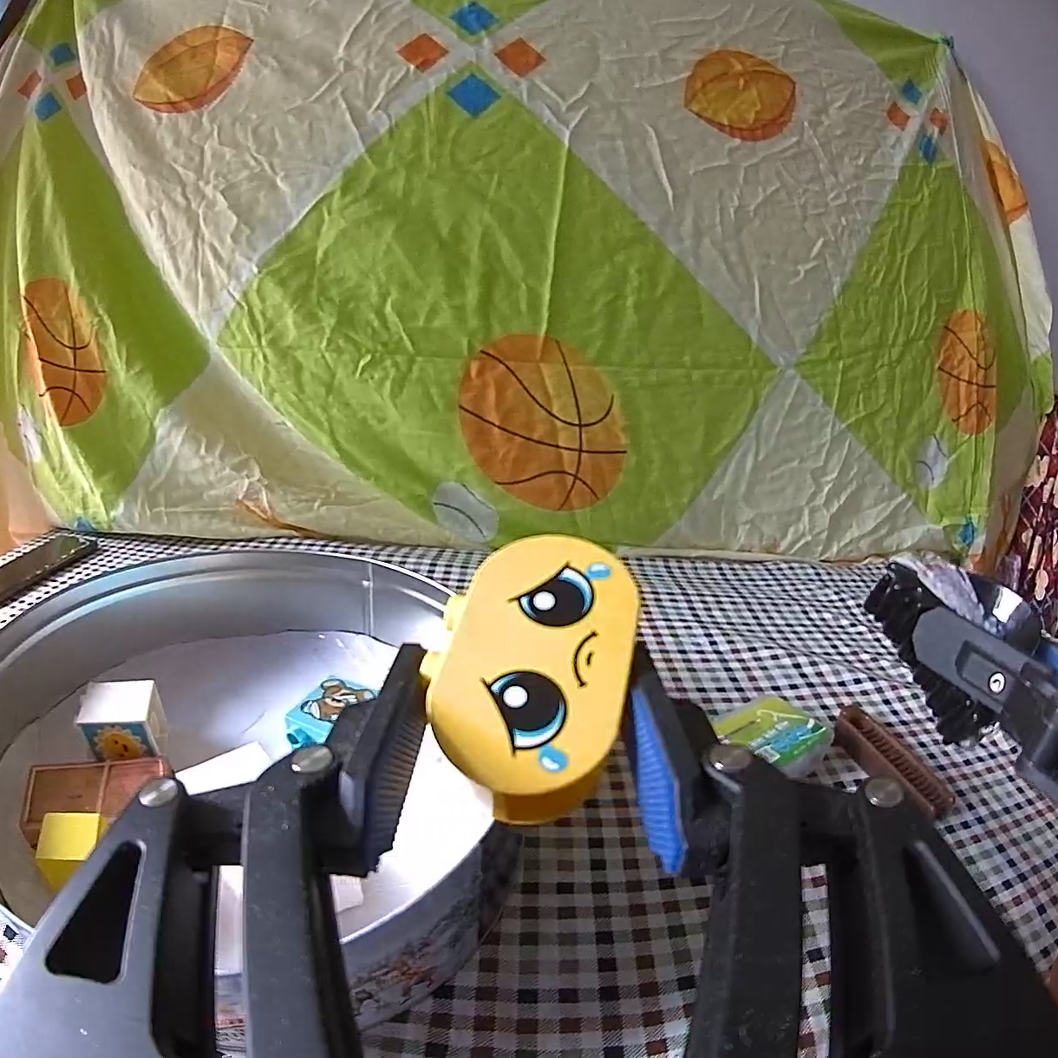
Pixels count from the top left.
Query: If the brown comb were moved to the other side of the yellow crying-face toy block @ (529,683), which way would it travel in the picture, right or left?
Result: Left.
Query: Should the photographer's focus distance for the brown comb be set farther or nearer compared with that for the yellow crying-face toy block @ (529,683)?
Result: Farther.
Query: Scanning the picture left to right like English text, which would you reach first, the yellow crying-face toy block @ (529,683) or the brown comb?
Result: The yellow crying-face toy block.
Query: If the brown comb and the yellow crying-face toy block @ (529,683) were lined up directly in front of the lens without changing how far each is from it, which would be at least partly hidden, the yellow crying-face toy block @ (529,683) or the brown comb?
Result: The brown comb.
